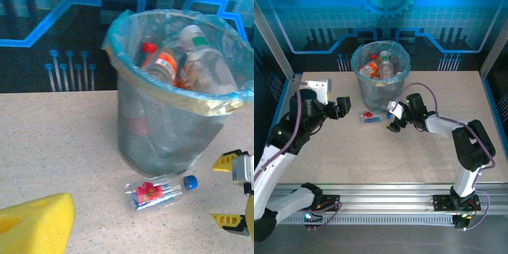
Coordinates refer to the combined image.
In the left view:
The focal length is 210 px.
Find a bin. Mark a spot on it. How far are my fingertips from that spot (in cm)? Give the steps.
Where the fingertips would meet: pixel (159, 205), depth ~ 9.3 cm
Bin: pixel (162, 134), depth ~ 35.3 cm
Forward = object depth - fingertip depth = 35.3 - 9.3 = 26.0 cm
Right of the fingertips ~ 0.8 cm
Down from the fingertips ~ -2.5 cm
Total distance = sqrt(forward**2 + right**2 + down**2) = sqrt(26.0**2 + 0.8**2 + (-2.5)**2) = 26.1 cm
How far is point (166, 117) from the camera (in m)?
0.314
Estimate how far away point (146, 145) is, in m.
0.395
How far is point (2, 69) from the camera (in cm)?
52.2
